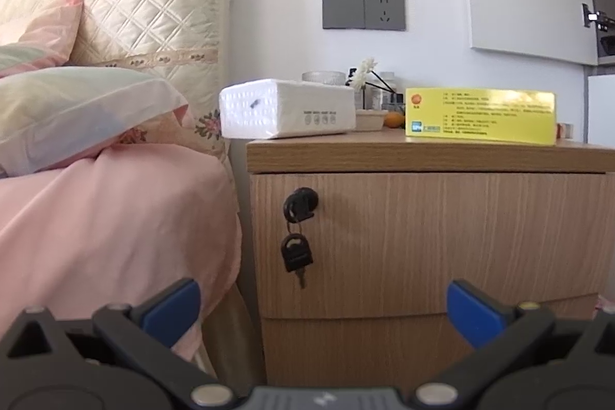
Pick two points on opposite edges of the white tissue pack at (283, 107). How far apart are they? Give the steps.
Physical span ≈ 15.3 cm
Edges: (220, 112), (354, 102)
Span in the image = √((354 - 220)² + (112 - 102)²) = 134 px
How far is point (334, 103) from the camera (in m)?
0.416
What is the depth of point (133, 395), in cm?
5.4
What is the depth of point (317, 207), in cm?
33.1
